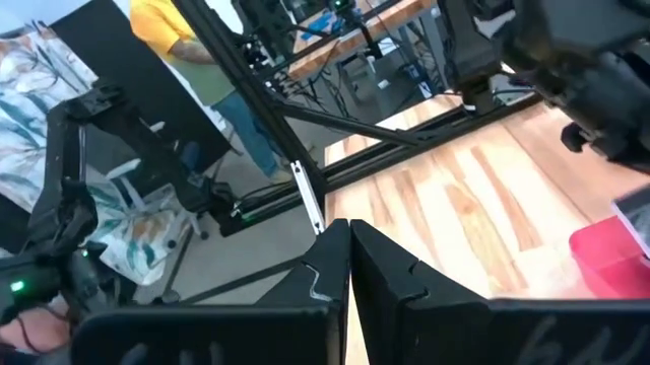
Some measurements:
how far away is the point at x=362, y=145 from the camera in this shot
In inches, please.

around 30.9 inches

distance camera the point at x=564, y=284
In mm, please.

around 371 millimeters

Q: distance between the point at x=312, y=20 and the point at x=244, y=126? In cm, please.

around 80.4 centimeters

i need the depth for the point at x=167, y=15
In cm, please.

around 169.0 centimeters

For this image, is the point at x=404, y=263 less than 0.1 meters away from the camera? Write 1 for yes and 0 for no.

1

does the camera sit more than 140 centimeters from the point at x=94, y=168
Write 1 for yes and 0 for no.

1

